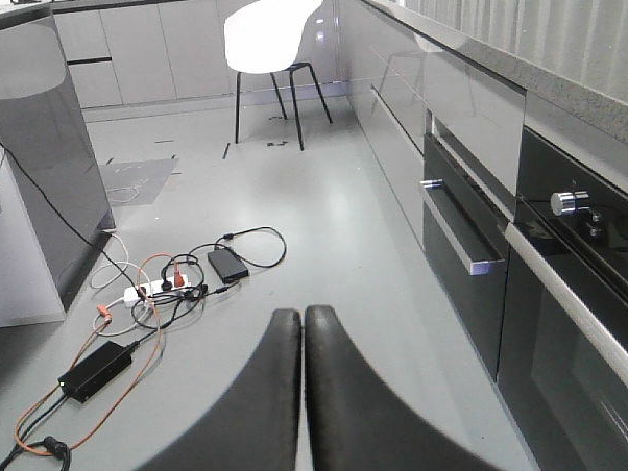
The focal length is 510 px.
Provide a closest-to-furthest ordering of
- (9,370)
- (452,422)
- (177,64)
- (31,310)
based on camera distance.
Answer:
(452,422) < (9,370) < (31,310) < (177,64)

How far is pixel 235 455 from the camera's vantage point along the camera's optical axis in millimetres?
64

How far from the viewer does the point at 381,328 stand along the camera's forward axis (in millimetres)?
1512

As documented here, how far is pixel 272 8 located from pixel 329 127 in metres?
0.771

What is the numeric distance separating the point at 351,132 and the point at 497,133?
2162 mm

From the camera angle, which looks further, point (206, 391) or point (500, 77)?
point (206, 391)

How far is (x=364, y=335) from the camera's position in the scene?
1.494 m

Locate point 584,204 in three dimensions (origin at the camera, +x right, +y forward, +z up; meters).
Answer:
(0.347, 0.674, 0.040)

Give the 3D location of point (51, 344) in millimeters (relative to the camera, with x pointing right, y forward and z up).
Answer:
(-789, 1558, -327)

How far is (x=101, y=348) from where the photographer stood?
4.771 feet

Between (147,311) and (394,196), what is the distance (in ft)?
3.757

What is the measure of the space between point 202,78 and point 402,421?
3.836 meters

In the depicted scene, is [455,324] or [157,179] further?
[157,179]

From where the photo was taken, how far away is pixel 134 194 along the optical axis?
2.524 metres

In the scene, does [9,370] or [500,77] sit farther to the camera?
[9,370]

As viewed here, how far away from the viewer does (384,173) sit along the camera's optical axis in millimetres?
2440

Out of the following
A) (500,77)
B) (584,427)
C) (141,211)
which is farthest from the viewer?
(141,211)

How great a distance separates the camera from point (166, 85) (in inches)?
144.65

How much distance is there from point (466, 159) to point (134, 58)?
310.8cm

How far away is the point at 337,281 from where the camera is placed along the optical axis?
1.738m

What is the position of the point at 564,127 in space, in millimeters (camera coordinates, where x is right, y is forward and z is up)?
(331, 690, 143)

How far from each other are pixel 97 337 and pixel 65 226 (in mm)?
425

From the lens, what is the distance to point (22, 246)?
1.533 m
